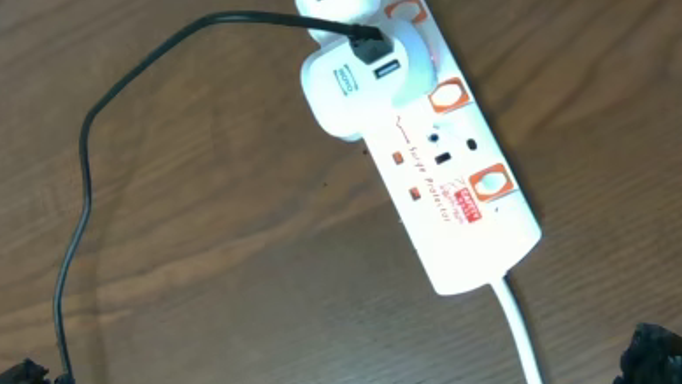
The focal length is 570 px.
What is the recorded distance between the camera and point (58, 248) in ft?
1.31

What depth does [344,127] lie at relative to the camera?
0.30 m

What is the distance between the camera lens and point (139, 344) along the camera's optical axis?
382mm

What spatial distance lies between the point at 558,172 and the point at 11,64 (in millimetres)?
392

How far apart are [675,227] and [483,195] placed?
0.343 ft

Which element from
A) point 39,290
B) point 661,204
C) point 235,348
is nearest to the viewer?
point 661,204

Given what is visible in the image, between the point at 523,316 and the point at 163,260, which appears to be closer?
the point at 523,316

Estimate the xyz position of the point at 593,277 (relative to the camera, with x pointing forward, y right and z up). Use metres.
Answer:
(0.320, 0.139, -0.047)

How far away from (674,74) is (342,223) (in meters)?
0.20

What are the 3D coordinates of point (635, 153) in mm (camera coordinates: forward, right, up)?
(320, 162, 21)

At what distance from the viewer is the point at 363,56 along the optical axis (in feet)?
0.95

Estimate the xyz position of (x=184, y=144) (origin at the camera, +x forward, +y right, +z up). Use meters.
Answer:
(0.380, -0.106, 0.032)

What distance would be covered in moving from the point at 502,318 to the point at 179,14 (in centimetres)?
28.6

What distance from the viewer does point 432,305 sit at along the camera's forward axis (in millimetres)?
339

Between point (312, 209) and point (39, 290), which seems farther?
point (39, 290)

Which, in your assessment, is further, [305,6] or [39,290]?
[39,290]

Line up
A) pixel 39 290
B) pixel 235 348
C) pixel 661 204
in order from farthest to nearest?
1. pixel 39 290
2. pixel 235 348
3. pixel 661 204

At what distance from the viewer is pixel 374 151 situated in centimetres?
32.6

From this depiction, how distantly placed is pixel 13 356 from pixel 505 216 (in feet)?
1.18

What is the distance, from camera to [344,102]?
29.6cm

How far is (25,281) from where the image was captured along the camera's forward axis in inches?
15.96

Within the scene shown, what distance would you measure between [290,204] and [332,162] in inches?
1.50

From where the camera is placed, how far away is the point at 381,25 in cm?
29.7
